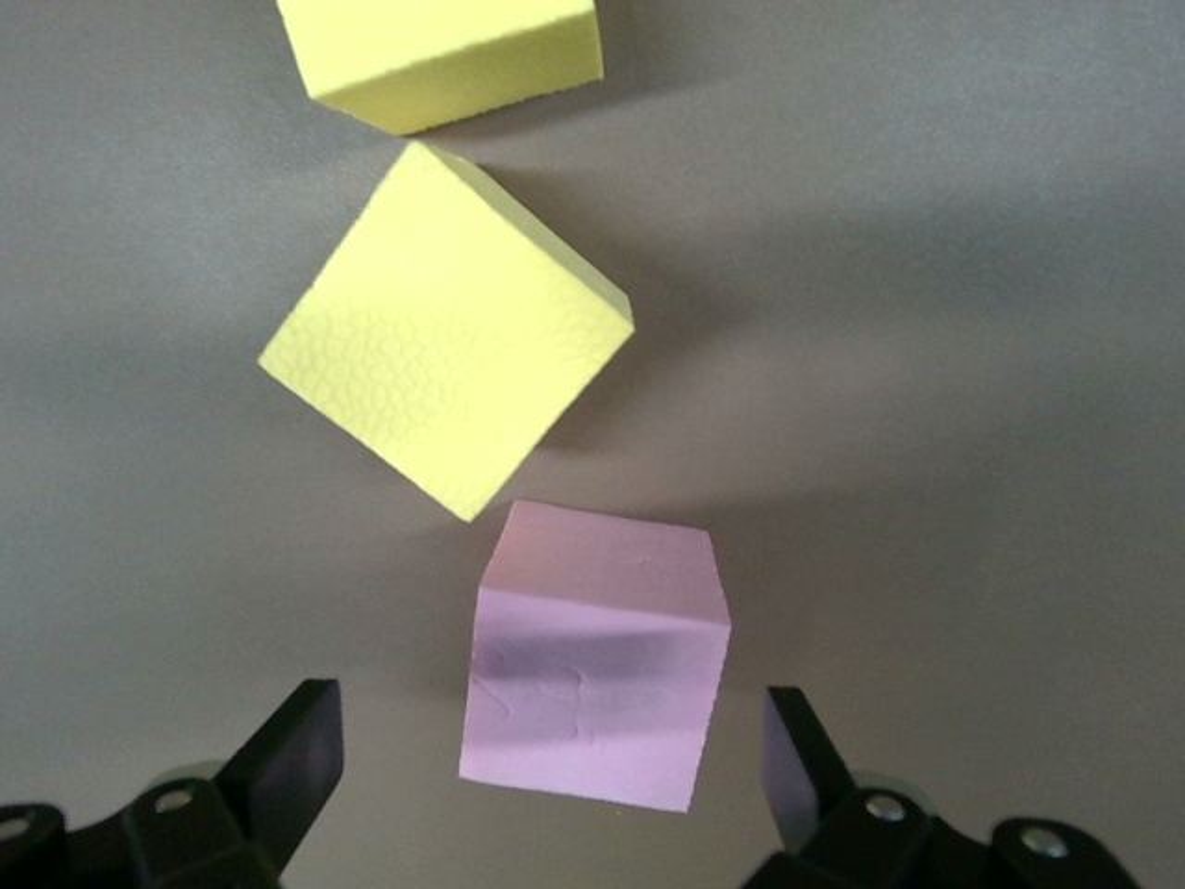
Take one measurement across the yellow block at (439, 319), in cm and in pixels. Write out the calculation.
True size ≈ 5.7 cm
Edges: (342, 246), (562, 412)
Size in the image = sqrt((562 - 342)^2 + (412 - 246)^2) = 276 px
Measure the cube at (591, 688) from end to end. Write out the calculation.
True size ≈ 7.9 cm
Edges: (574, 795), (619, 519)
Size in the image = sqrt((619 - 574)^2 + (795 - 519)^2) = 280 px
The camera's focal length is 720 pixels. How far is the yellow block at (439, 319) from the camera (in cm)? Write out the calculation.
Depth = focal length * true size / size in the image = 720 * 5.7 / 276 = 14.9 cm
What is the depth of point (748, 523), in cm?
23.1
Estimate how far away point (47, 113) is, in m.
0.203
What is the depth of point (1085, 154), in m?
0.195
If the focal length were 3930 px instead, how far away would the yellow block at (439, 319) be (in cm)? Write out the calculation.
Depth = focal length * true size / size in the image = 3930 * 5.7 / 276 = 81.2 cm
